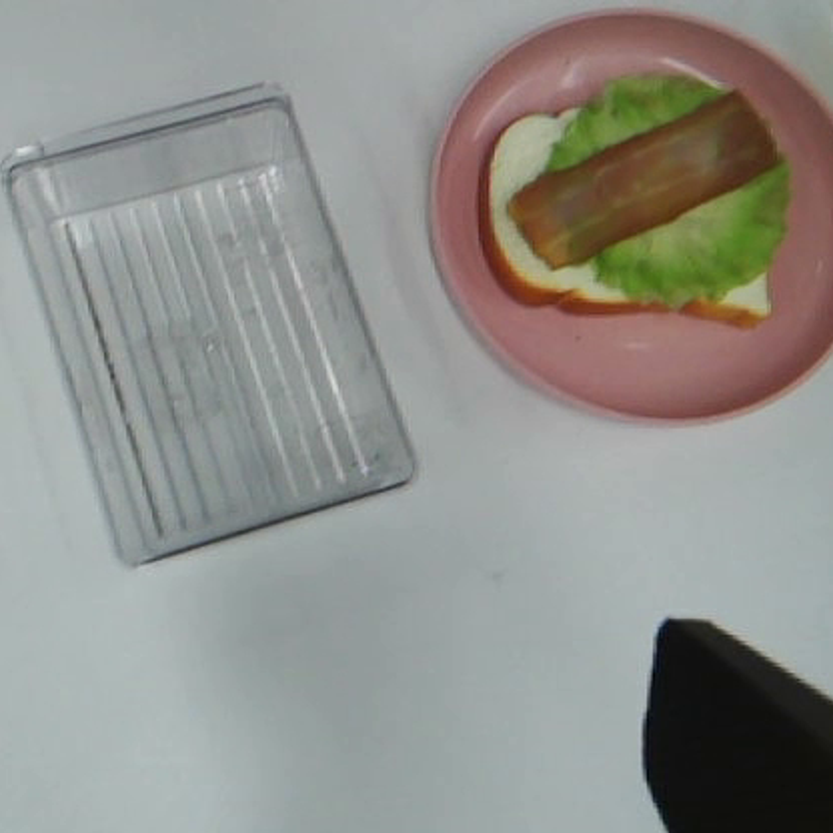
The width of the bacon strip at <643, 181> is 1.6 inches.
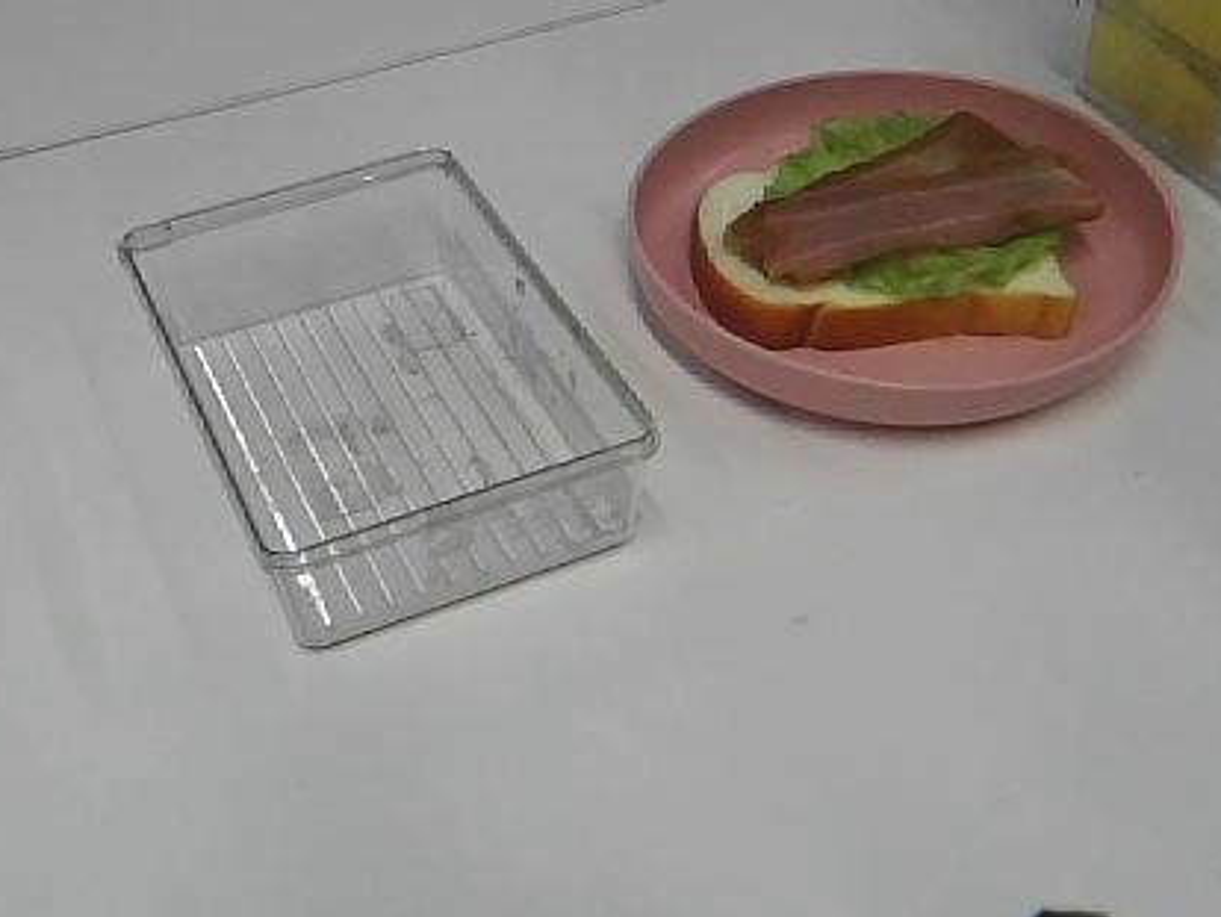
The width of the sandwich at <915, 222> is 5.9 inches.
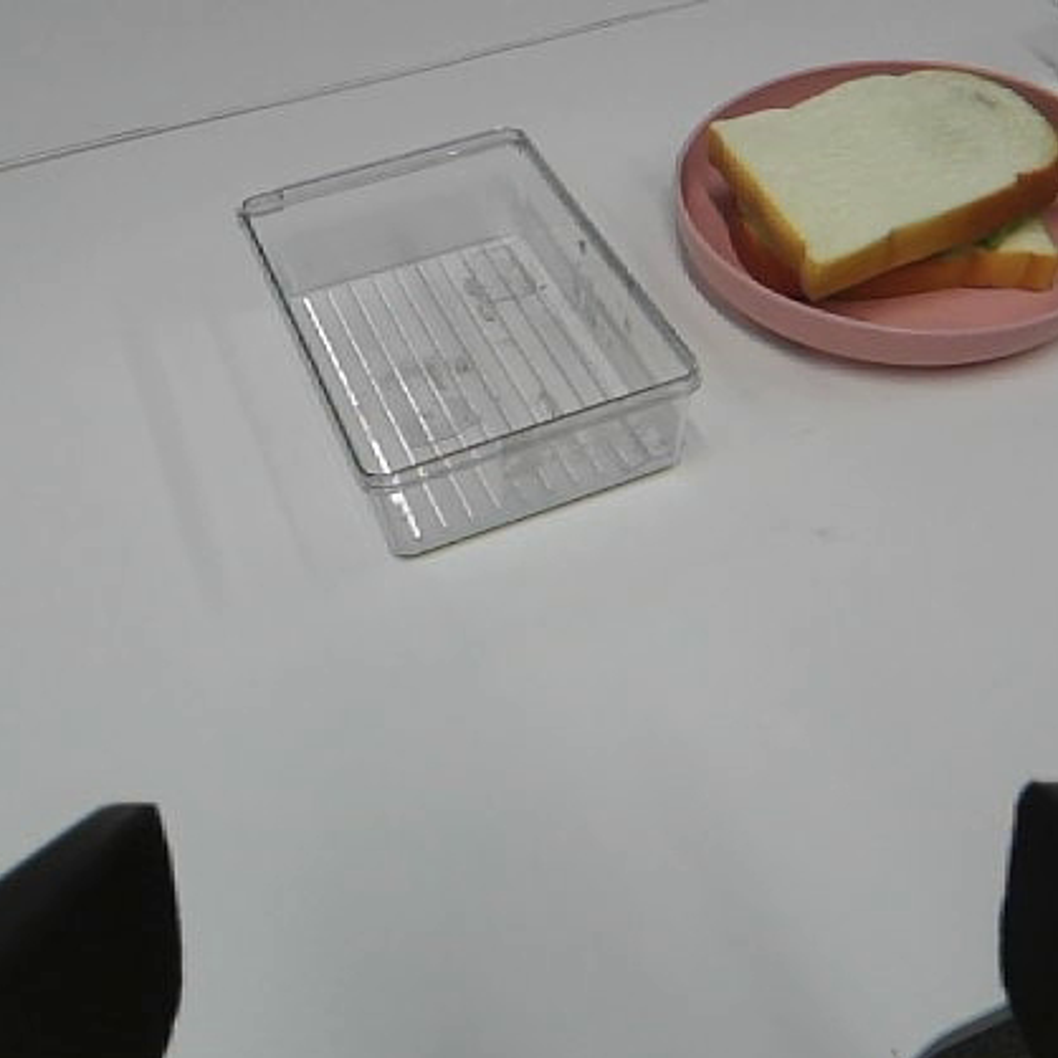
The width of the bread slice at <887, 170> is 5.4 inches.
